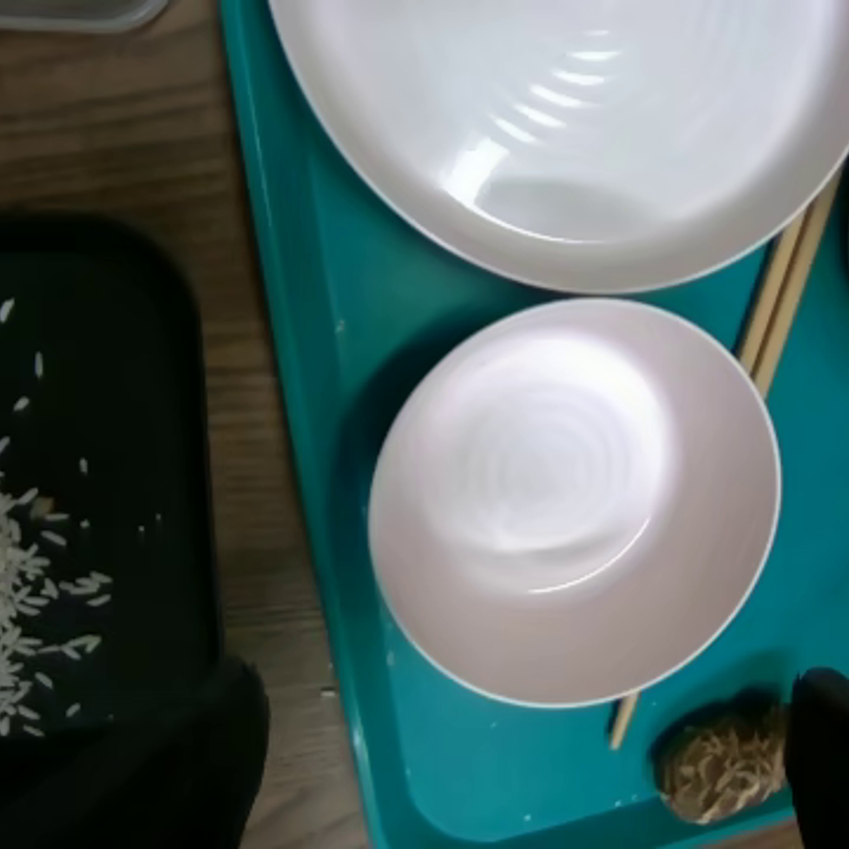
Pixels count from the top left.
(1) Sideways and up-down adjustment to point the claw at the wide white plate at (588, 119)?
Solution: Right: 1.8 cm and up: 5.4 cm
(2) How far should the end effector advance along its axis to be level with the small pinkish-white bowl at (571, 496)?
Solution: 14.7 cm
(3) Is the small pinkish-white bowl positioned to the left or right of the gripper in this frame?
Solution: Right
(4) how far ahead along the gripper direction is the wide white plate
Solution: 17.9 cm
